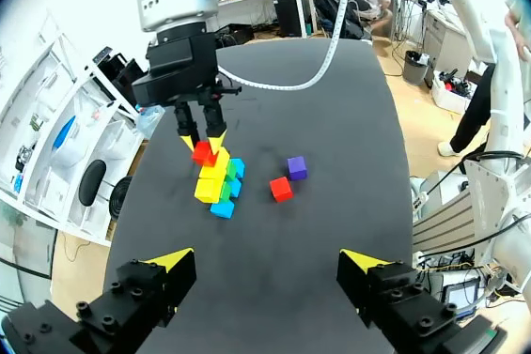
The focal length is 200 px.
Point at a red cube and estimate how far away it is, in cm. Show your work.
Pixel: (280, 185)
Edge pixels: (277, 178), (285, 200)
Apparent span = √((285 - 277)² + (200 - 178)²) = 23 px
Real span ≈ 4.1 cm
Depth = focal length × real span / apparent span = 200 × 4.1 / 23 = 35.7 cm
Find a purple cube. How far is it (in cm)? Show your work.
Pixel: (297, 168)
Edge pixels: (295, 156), (299, 180)
Apparent span = √((299 - 295)² + (180 - 156)²) = 24 px
Real span ≈ 4.2 cm
Depth = focal length × real span / apparent span = 200 × 4.2 / 24 = 35.0 cm
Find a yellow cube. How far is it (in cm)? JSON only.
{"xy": [215, 171], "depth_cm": 30.9}
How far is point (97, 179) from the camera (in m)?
0.90
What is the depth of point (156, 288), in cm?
6.3
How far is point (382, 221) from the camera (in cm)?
29.7
